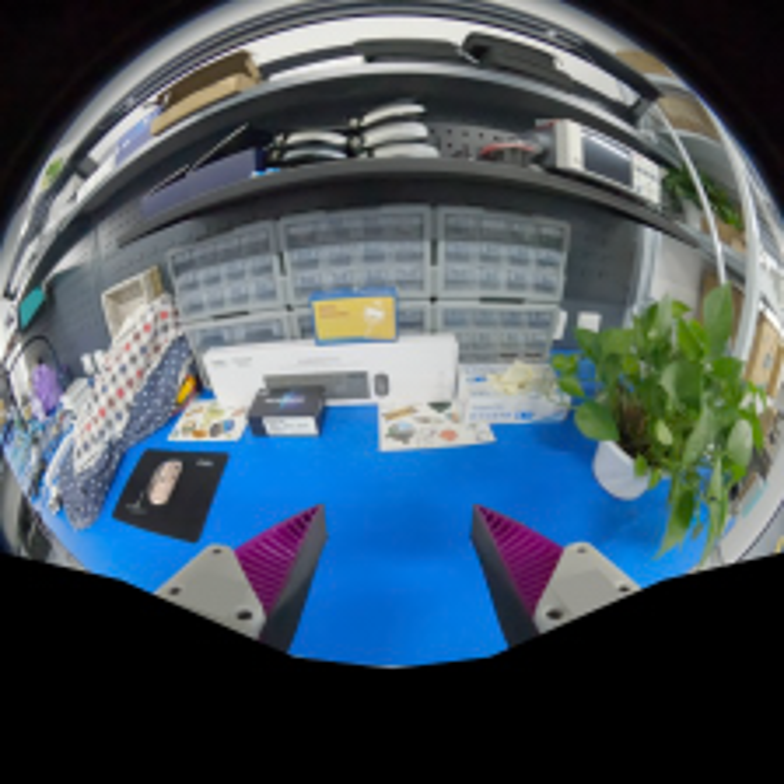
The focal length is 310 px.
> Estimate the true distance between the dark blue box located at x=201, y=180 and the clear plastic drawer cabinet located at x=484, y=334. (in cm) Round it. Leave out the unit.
66
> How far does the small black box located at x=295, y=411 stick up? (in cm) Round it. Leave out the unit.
6
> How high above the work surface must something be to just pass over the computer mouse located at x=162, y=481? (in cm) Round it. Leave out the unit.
2
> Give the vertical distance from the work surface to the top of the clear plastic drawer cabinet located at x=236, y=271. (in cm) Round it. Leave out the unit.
37
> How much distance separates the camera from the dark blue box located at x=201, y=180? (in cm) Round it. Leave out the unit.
36
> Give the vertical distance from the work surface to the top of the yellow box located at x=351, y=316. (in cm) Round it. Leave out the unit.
23
